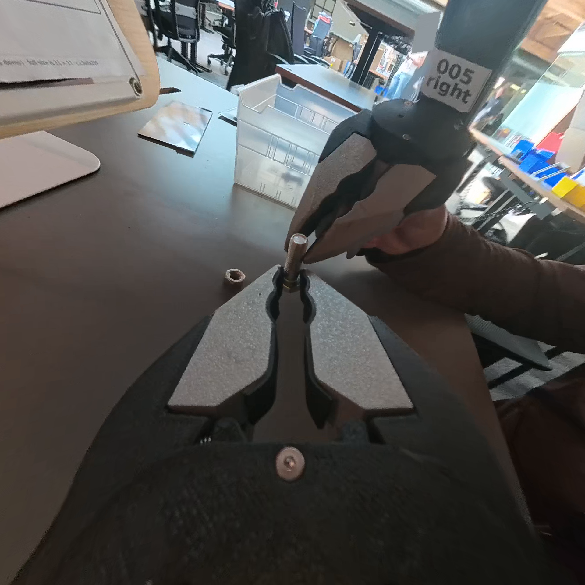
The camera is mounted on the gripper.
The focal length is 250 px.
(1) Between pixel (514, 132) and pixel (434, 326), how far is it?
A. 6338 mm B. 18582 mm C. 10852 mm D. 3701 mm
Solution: A.
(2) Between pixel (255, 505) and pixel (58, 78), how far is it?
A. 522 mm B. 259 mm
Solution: B.
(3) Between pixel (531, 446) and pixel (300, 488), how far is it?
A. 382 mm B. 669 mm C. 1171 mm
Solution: A.
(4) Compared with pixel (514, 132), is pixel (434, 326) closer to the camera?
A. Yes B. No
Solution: A.
